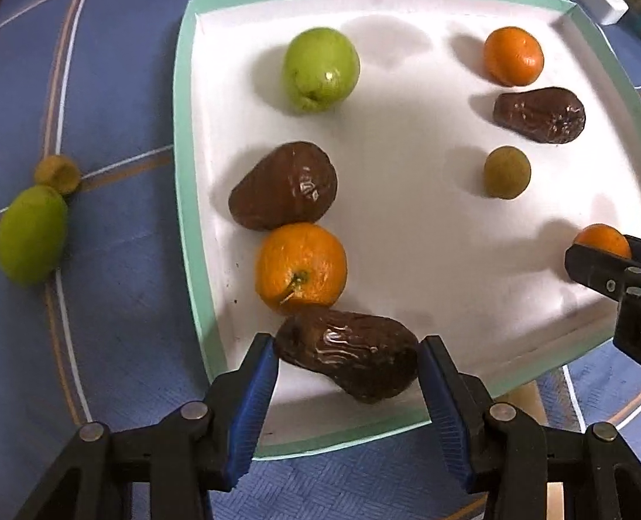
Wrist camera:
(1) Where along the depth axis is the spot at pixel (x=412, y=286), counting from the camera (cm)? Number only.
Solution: 15.6
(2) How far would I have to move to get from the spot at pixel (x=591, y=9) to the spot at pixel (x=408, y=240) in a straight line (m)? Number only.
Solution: 0.350
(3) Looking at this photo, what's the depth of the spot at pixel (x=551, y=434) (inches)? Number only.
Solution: 2.6
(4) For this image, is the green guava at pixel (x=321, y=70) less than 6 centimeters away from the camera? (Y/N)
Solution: N
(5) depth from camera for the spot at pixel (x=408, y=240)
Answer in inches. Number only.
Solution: 6.3
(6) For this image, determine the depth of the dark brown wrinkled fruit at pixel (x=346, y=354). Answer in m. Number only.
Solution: 0.113
